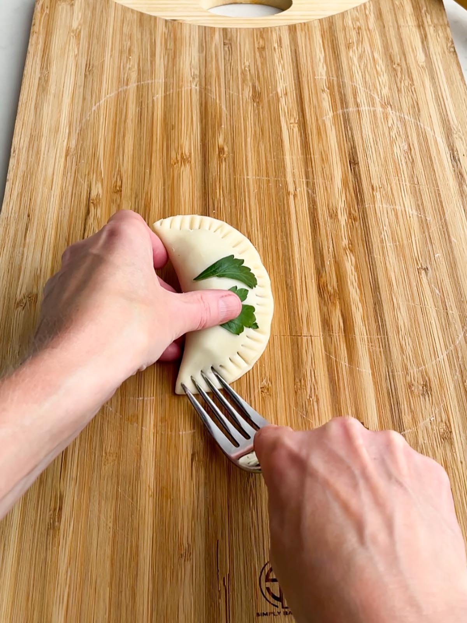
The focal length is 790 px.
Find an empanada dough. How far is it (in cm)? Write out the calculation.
Pixel: (187, 265)
Opposite edges: (201, 217), (231, 381)
Size in the image = sqrt((231 - 201)^2 + (381 - 217)^2) = 167 px
Actual size ≈ 10.7 cm
Distance from the camera = focal length * actual size / size in the image = 790 * 10.7 / 167 = 50.6 cm
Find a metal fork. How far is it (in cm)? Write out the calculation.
Pixel: (239, 437)
Opposite edges: (202, 372), (260, 471)
Size in the image = sqrt((260 - 202)^2 + (471 - 372)^2) = 115 px
Actual size ≈ 6.9 cm
Distance from the camera = focal length * actual size / size in the image = 790 * 6.9 / 115 = 47.4 cm
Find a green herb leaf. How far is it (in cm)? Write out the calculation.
Pixel: (230, 271)
Opposite edges: (203, 270), (254, 275)
Size in the image = sqrt((254 - 203)^2 + (275 - 270)^2) = 51 px
Actual size ≈ 3.3 cm
Distance from the camera = focal length * actual size / size in the image = 790 * 3.3 / 51 = 51.1 cm
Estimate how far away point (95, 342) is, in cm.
41.0
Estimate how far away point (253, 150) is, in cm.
55.3
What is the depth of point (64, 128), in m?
0.564
